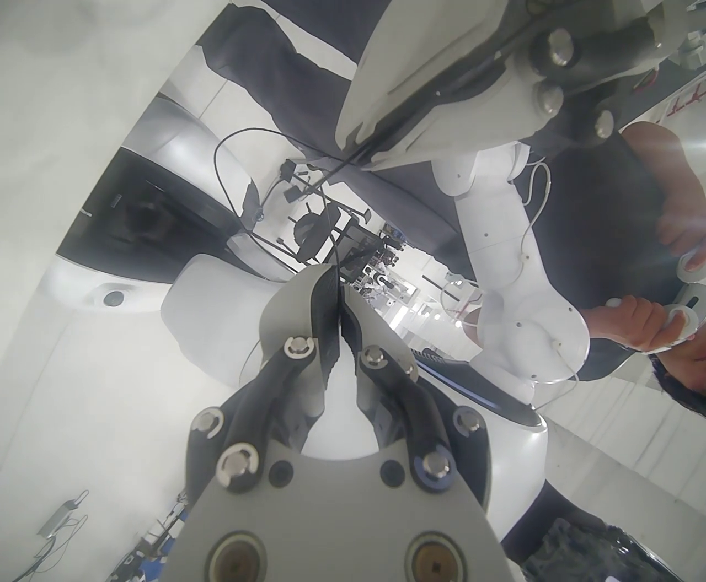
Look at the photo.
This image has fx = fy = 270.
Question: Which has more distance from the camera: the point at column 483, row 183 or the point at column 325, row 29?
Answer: The point at column 325, row 29

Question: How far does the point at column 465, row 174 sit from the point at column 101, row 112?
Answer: 38.8 cm

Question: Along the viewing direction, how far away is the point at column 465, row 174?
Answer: 35.5 cm

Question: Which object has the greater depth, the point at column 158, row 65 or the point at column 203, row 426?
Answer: The point at column 158, row 65

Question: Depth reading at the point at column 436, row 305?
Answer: 460.8 cm

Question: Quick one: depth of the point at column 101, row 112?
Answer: 17.6 cm

